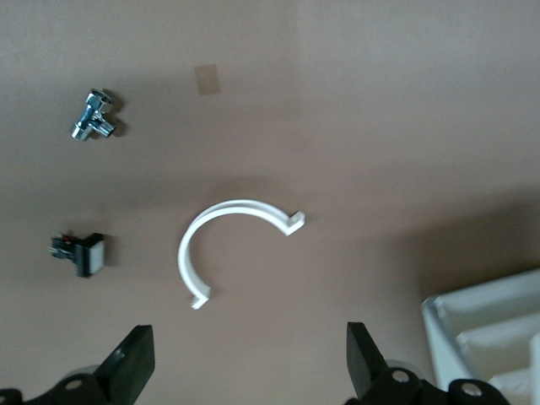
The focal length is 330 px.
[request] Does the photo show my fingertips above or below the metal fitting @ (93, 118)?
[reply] In the photo, the fingertips are below the metal fitting @ (93, 118).
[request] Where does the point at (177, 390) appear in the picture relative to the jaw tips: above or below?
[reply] In the picture, the point at (177, 390) is below the jaw tips.
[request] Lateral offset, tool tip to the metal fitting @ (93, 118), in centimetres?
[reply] 18.4 centimetres left or so.
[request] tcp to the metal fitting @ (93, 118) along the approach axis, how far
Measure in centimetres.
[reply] It's 19.9 centimetres.
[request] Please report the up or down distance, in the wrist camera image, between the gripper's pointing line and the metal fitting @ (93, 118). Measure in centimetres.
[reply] A correction of 14.0 centimetres up.
